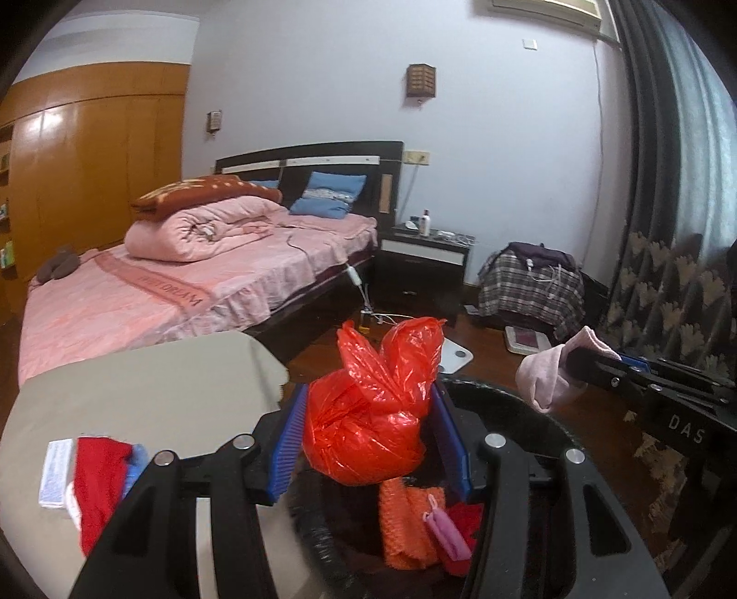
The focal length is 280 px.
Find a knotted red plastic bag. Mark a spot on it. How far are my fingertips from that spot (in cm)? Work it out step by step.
Where the fingertips would meet: at (368, 387), depth ≈ 13.1 cm
Knotted red plastic bag: at (364, 414), depth ≈ 9.7 cm
Forward = object depth - fingertip depth = 9.7 - 13.1 = -3.4 cm
Right of the fingertips ≈ -0.1 cm
Down from the fingertips ≈ 0.1 cm
Straight-line distance = sqrt(forward^2 + right^2 + down^2) = sqrt((-3.4)^2 + (-0.1)^2 + 0.1^2) = 3.4 cm
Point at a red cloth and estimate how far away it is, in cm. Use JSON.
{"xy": [466, 516], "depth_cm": 30.0}
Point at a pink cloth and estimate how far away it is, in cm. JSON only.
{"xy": [195, 233], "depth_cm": 98.8}
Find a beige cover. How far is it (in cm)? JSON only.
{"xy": [185, 396], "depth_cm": 32.2}
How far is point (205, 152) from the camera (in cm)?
230.1
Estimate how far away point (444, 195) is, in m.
1.613
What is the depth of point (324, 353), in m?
1.279
